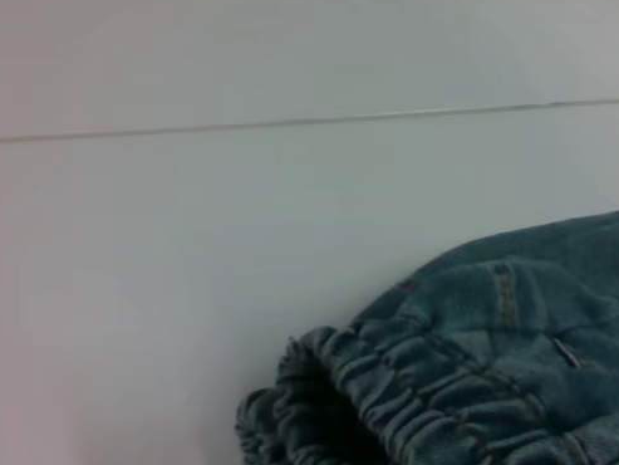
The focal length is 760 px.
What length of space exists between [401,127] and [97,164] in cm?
16.5

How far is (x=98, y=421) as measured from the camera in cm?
24.1

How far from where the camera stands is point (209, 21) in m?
0.461

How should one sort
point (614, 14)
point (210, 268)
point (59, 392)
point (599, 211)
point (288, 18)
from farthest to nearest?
point (614, 14), point (288, 18), point (599, 211), point (210, 268), point (59, 392)

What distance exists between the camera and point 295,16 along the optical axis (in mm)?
491

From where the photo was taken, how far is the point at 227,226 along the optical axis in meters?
0.324

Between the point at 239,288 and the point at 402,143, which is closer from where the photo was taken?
the point at 239,288

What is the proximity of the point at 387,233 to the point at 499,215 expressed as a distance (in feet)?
0.209

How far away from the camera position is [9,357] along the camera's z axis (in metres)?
0.254

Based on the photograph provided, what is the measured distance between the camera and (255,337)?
27.9 cm

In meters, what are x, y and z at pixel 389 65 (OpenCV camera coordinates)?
(0.049, -0.101, 0.465)

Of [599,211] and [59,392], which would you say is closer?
[59,392]

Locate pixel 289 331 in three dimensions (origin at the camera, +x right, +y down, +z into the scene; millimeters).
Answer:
(-8, 37, 285)

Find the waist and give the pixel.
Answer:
[377,427]

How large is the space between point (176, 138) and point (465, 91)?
0.621 ft

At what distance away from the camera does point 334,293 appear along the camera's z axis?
1.003ft

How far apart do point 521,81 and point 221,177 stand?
23.3cm

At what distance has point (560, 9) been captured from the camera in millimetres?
597
